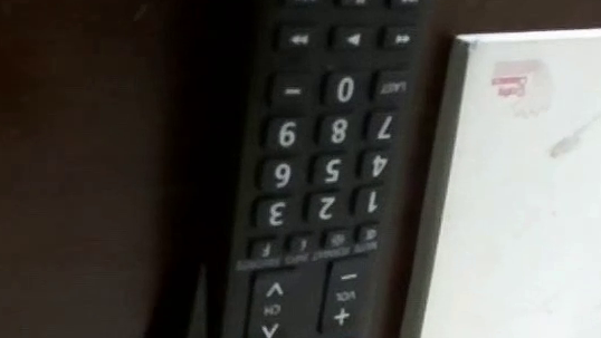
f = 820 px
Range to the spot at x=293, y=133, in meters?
The depth is 0.194 m.
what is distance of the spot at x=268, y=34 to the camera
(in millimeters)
Its depth is about 182 mm.
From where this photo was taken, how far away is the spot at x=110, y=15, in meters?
Depth: 0.191 m.
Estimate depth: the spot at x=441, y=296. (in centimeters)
The camera is 27.2 cm from the spot at x=441, y=296.
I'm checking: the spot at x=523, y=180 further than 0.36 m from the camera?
no
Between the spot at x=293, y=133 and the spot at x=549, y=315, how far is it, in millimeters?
I get 160 mm.
